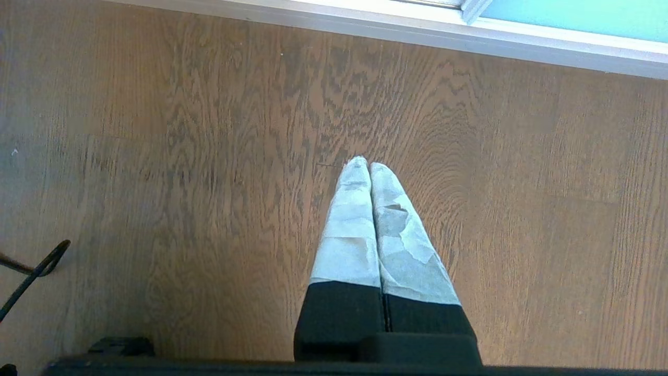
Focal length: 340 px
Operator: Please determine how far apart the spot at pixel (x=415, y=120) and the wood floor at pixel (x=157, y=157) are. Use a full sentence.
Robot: Measured in 3D, the distance from the spot at pixel (x=415, y=120) to the wood floor at pixel (x=157, y=157) is 0.443 meters.
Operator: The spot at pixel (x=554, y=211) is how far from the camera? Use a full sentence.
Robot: In camera coordinates, the spot at pixel (x=554, y=211) has a depth of 0.582 meters.
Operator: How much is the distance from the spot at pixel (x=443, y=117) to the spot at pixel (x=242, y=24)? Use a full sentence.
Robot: In the real scene, the spot at pixel (x=443, y=117) and the spot at pixel (x=242, y=24) are separated by 0.372 meters, point to point.
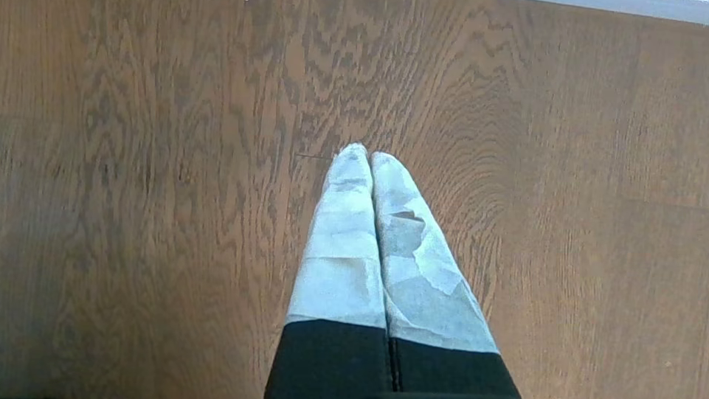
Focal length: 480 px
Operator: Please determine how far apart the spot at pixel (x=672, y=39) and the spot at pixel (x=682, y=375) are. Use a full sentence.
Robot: Measured in 3D, the distance from the spot at pixel (x=672, y=39) to the spot at pixel (x=682, y=375) is 0.421 meters.
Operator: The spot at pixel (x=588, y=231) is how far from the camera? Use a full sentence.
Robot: In camera coordinates, the spot at pixel (x=588, y=231) has a depth of 0.602 meters.
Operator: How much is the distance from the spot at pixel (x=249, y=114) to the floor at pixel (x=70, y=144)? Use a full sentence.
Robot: In the real scene, the spot at pixel (x=249, y=114) and the floor at pixel (x=70, y=144) are separated by 0.219 meters, point to point.
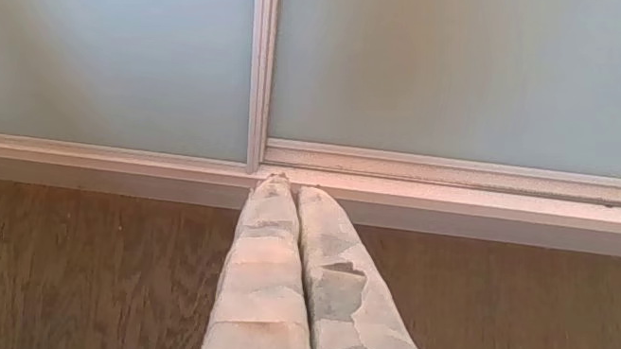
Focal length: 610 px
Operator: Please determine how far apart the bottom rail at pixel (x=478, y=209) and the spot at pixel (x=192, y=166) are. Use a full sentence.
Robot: Measured in 3D, the distance from the bottom rail at pixel (x=478, y=209) to the spot at pixel (x=192, y=166) is 0.352 meters.
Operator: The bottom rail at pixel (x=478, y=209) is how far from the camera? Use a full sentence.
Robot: In camera coordinates, the bottom rail at pixel (x=478, y=209) has a depth of 0.764 meters.
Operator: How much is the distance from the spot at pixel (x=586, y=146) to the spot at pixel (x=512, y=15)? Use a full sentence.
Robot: In the real scene, the spot at pixel (x=586, y=146) and the spot at pixel (x=512, y=15) are separated by 0.210 meters, point to point.
